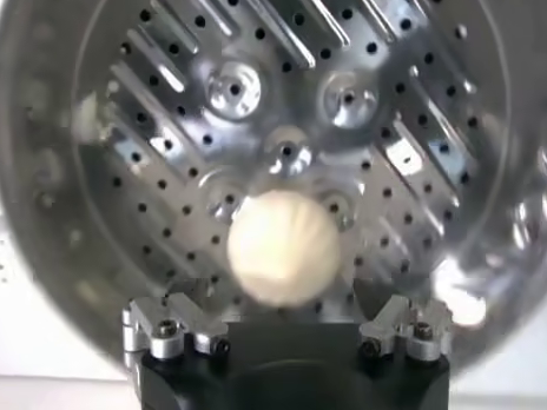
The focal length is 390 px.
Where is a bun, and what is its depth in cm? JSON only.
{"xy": [283, 248], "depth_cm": 23.1}
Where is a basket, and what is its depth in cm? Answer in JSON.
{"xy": [472, 118], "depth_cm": 24.6}
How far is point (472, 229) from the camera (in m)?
0.265
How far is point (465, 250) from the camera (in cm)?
26.5
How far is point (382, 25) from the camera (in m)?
0.231
